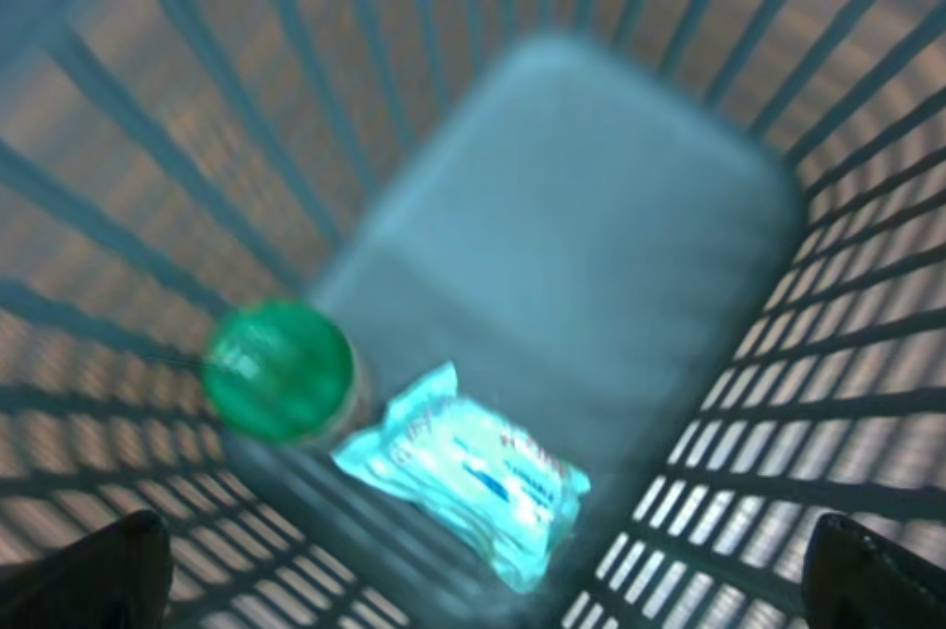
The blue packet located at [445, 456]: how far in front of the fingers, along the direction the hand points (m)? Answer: 0.18 m
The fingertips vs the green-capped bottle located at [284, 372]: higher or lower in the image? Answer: lower
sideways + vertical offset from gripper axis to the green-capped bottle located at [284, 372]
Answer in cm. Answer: left by 9 cm; down by 6 cm
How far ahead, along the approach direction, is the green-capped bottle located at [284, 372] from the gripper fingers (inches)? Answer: 7 in
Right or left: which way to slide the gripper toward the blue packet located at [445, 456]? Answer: left
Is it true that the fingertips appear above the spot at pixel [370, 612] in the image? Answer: yes
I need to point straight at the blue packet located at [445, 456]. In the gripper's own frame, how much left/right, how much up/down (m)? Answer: left by 0.02 m; down by 0.12 m
